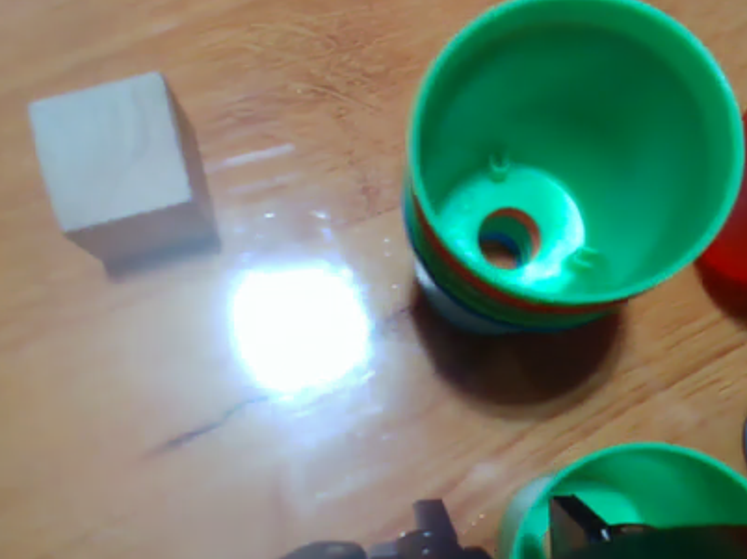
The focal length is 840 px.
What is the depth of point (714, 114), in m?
0.201
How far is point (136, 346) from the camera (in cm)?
33.0
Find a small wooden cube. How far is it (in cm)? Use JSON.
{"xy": [116, 143], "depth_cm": 28.8}
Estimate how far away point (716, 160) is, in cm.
20.3
